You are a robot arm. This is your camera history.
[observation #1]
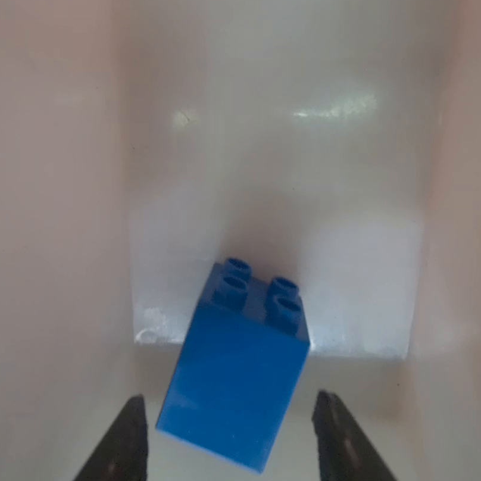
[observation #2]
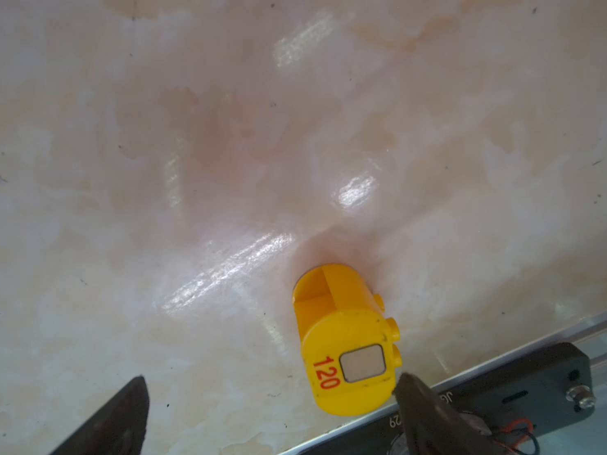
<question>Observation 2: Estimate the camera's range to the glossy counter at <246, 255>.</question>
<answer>Roughly 13.0 cm from the viewpoint.</answer>
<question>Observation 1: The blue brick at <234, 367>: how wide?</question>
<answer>About 3.2 cm.</answer>
